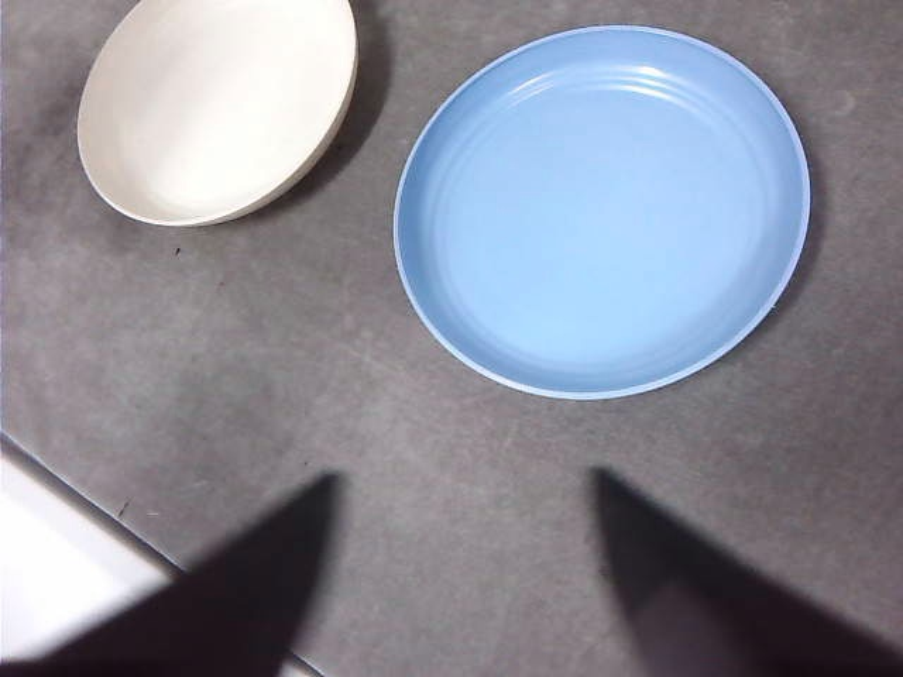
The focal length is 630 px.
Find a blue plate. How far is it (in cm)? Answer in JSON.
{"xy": [604, 208], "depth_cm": 33.4}
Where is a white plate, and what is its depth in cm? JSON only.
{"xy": [216, 106], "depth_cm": 41.6}
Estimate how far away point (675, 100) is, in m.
0.337
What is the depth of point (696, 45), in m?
0.322
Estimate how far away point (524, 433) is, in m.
0.317
